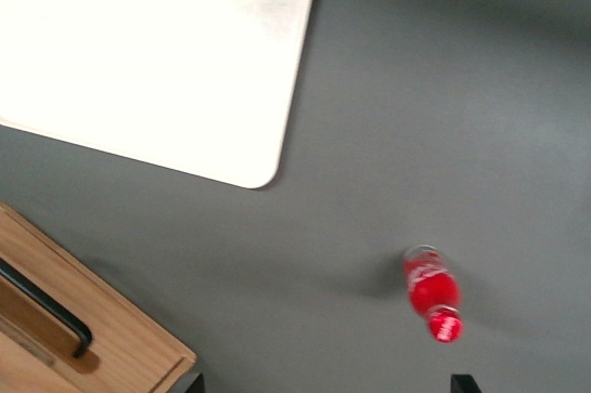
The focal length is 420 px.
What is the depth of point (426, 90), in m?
0.487
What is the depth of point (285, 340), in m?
0.579
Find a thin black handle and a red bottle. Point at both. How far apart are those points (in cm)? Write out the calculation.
Thin black handle: at (4, 269), depth ≈ 43.5 cm
Red bottle: at (434, 290), depth ≈ 40.5 cm
Gap in the image plane ≈ 44.4 cm
Depth gap = 43.5 - 40.5 = 3.0 cm
Straight-line distance = sqrt(gap in the image plane^2 + depth gap^2) = sqrt(44.4^2 + 3.0^2) = 44.5 cm
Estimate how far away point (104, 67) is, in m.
0.503
